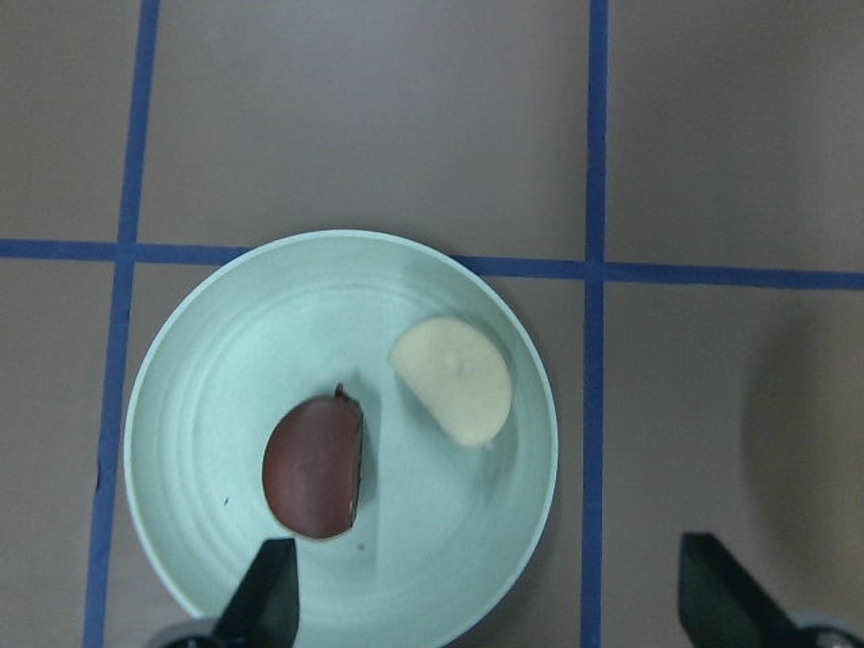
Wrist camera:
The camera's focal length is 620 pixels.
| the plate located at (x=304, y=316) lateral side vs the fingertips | left |
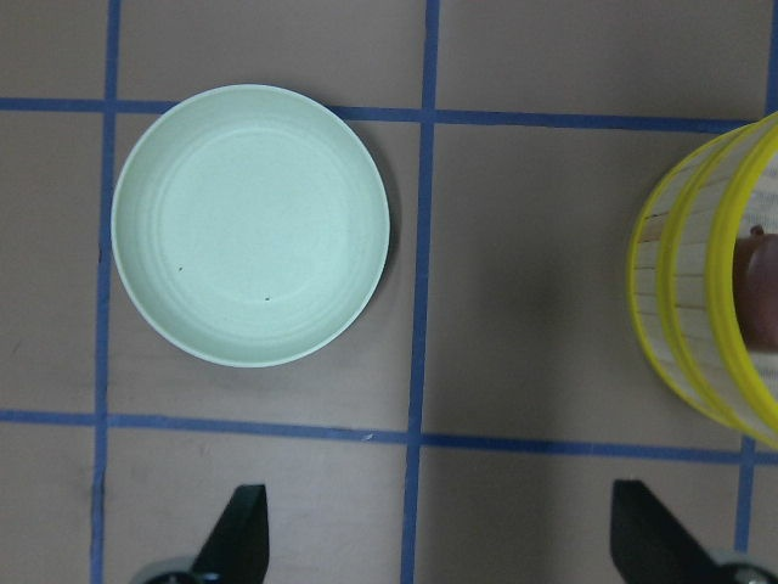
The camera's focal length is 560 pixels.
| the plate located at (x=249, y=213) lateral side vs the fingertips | left |
